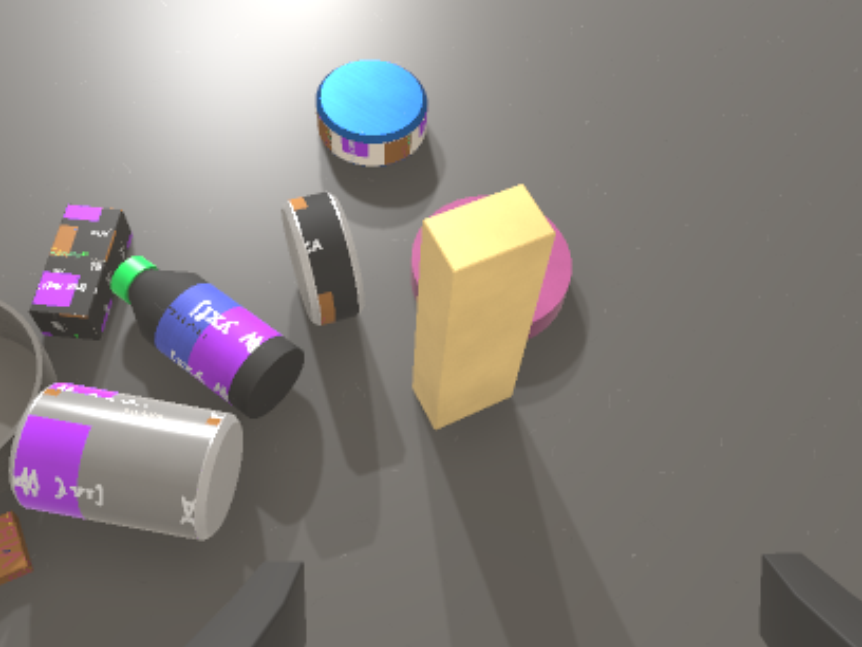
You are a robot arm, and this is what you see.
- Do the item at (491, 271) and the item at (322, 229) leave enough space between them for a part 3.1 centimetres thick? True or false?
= true
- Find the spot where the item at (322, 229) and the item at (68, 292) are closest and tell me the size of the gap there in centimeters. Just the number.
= 11.1
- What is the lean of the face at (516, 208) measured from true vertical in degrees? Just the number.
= 90
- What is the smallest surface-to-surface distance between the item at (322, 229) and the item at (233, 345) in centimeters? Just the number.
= 2.1
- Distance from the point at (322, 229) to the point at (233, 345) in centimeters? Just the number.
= 9.0
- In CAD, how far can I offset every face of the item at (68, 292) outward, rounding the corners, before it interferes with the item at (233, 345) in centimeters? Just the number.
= 0.7
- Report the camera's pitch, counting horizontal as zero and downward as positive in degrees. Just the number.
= 60
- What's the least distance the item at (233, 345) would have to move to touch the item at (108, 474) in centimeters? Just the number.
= 1.0
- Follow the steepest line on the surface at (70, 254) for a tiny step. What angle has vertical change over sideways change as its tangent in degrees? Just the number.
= 0
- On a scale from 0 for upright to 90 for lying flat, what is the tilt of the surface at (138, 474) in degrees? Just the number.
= 61
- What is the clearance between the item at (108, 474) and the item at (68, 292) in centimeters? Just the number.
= 5.4
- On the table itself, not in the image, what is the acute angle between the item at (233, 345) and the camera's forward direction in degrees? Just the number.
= 57
